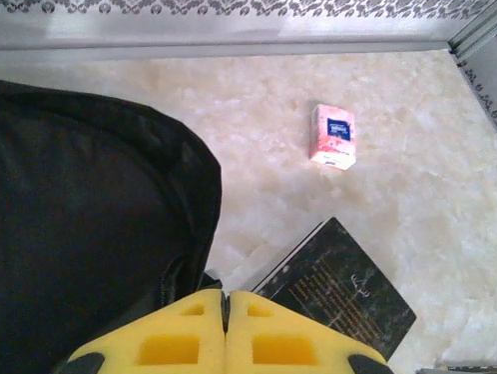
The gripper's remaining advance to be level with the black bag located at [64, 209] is 21.0 centimetres.
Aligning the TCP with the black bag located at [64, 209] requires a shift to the left.
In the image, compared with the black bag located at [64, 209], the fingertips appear lower.
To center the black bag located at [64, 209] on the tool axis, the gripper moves 13.5 centimetres to the left and 10.3 centimetres down.
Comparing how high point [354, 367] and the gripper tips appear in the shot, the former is lower.
